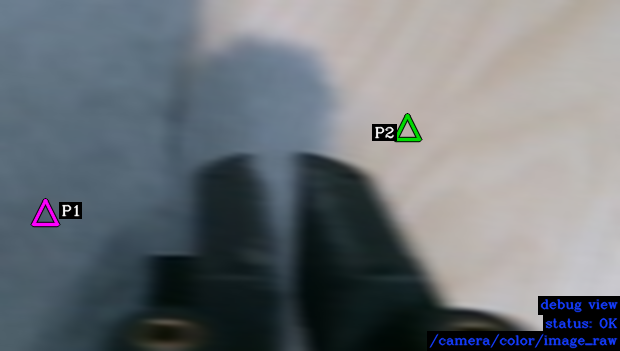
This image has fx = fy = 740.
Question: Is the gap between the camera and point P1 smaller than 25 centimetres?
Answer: yep

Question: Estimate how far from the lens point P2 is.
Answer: 16.8 centimetres

